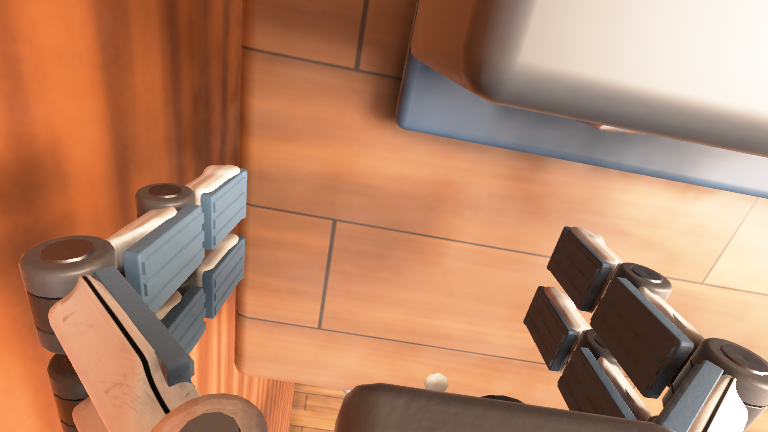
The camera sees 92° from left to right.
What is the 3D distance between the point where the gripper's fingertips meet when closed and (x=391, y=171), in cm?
6.2

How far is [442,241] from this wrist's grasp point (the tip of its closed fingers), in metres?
0.07

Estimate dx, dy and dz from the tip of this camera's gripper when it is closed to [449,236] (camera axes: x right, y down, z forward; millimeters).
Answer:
(32, -3, 64)

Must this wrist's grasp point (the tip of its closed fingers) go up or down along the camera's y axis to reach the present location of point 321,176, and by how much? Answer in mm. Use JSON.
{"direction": "up", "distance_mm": 35}

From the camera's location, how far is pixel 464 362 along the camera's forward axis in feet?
0.83

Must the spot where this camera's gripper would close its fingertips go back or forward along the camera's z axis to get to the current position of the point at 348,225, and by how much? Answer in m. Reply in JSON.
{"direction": "forward", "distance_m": 0.063}

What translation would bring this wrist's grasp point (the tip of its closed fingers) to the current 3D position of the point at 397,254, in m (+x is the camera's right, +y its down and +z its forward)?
(0.003, 0.008, 0.070)

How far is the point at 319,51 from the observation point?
17.4cm

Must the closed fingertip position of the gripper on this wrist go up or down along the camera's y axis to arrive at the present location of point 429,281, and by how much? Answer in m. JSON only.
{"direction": "down", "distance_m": 0.025}

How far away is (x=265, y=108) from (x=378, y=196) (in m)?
0.07

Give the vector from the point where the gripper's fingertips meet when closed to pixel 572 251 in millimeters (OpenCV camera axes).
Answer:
(62, -2, -15)

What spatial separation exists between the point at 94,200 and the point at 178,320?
5.65 inches

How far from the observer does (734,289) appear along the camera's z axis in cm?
22.5

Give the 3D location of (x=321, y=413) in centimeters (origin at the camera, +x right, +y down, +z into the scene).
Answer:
(-25.9, 81.8, 154.8)

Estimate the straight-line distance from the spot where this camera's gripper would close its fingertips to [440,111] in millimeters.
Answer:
64

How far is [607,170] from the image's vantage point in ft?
0.64

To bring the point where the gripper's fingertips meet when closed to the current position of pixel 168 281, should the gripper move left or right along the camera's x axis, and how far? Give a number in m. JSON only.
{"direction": "left", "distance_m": 0.060}

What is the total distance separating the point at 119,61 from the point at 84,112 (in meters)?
0.04

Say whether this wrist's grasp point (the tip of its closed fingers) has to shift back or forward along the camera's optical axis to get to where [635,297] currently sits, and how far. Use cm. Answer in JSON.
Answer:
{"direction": "back", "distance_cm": 4.6}

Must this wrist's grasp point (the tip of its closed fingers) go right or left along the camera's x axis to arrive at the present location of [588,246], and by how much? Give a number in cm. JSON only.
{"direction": "right", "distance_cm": 6.5}
